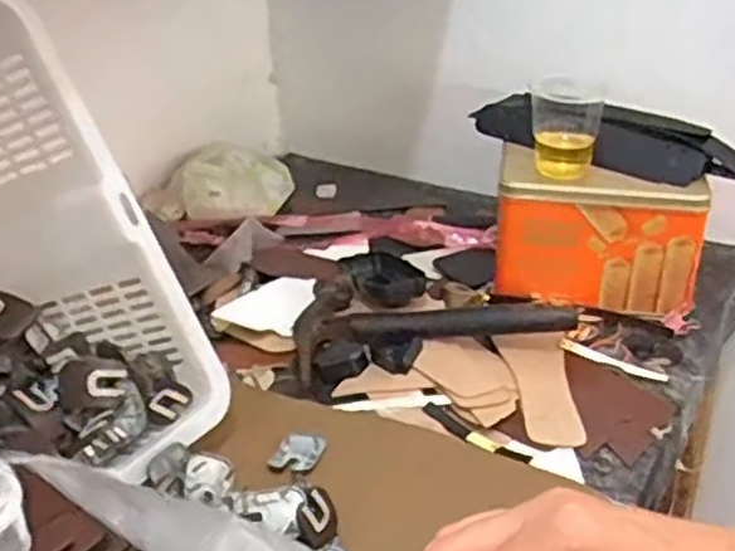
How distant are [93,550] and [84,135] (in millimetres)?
256

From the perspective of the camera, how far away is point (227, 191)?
3.102 feet

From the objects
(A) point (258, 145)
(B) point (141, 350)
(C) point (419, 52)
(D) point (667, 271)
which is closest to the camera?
(B) point (141, 350)

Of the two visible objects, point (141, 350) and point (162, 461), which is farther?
point (141, 350)

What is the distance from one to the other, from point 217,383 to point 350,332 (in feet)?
0.518

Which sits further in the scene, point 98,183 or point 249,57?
point 249,57

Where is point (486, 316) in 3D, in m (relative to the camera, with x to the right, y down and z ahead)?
(0.099, 0.034, 0.688)

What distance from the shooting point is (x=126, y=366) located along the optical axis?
1.854ft

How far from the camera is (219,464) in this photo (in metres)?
0.540

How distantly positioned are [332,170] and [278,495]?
693mm

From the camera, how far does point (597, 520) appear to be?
0.290 metres

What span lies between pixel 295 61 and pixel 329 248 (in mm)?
303

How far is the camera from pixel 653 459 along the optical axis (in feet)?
1.861

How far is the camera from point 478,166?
1036 millimetres

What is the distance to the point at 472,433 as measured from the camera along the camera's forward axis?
0.604m

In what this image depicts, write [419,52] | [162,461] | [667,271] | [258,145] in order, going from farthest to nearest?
[258,145] → [419,52] → [667,271] → [162,461]

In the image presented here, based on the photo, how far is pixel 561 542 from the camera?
28.4 cm

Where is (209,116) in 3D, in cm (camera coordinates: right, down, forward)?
(-18.0, -18.9, 106.8)

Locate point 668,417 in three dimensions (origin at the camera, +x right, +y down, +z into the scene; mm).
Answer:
(232, 110, 613)

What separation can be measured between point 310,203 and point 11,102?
1.600 ft

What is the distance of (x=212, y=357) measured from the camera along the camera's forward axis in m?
0.572

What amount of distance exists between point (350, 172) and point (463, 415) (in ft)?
1.838
